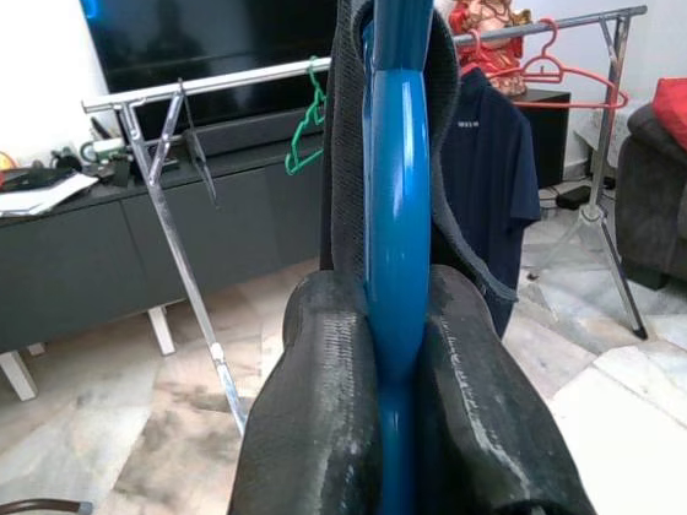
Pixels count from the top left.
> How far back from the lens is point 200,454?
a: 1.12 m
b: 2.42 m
a: 1.12 m
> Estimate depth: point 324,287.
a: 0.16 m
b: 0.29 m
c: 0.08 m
c: 0.08 m
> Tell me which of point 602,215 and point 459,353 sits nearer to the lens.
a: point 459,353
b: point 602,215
a: point 459,353
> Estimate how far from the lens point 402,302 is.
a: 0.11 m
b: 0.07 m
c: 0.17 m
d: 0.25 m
b: 0.07 m
